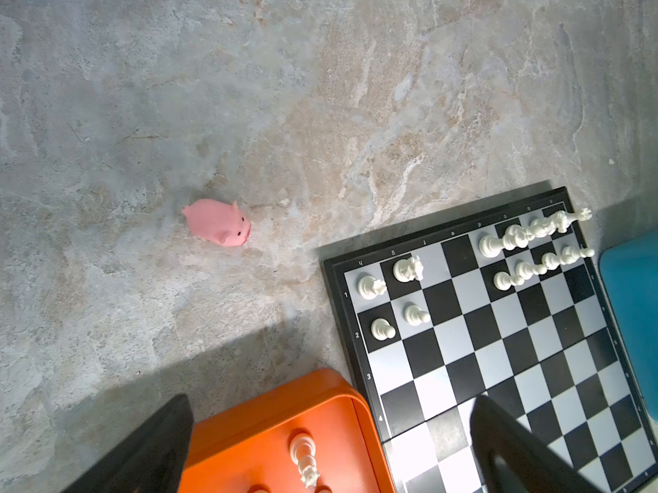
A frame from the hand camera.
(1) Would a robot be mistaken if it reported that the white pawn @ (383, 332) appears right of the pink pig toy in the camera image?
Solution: No
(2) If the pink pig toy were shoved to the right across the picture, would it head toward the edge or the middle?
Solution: The middle
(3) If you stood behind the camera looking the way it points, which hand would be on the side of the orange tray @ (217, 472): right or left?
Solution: Left
